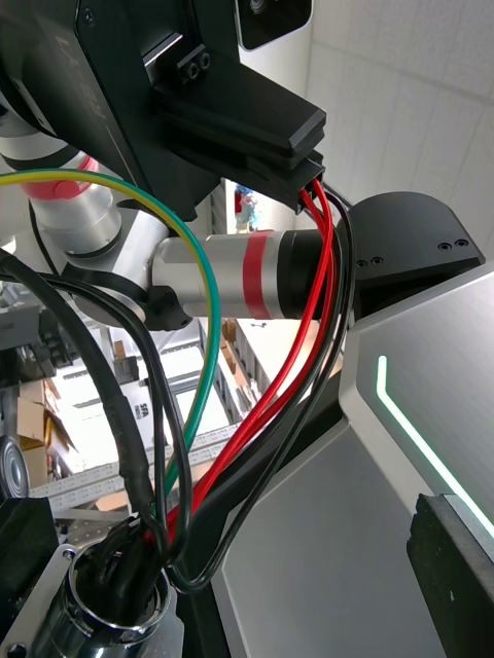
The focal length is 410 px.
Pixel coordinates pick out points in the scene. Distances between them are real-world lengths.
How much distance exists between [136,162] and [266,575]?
0.609 feet

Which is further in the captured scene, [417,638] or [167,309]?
[167,309]

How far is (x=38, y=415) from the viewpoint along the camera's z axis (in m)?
2.790

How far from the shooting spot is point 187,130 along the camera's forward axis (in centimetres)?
15.5

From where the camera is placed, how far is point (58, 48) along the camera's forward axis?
0.139 metres

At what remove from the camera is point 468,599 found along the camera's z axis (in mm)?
79

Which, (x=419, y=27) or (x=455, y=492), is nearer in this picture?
(x=455, y=492)

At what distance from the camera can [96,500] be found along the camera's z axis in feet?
8.087

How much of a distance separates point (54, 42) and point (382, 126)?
2.534 metres

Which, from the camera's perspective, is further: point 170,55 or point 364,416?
point 364,416

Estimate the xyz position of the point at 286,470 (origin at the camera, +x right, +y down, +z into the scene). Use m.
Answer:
(0.021, 0.071, 0.199)

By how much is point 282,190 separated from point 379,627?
167 millimetres

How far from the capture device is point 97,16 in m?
0.126

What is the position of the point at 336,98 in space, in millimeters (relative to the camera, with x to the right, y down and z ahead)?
(601, -1496, 2604)

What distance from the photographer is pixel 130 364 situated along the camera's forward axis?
10.490ft

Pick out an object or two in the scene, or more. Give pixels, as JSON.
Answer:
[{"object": "wires", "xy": [288, 362]}, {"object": "round metal socket", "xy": [107, 607]}]

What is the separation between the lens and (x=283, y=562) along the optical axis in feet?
0.573

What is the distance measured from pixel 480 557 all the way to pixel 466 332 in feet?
0.468
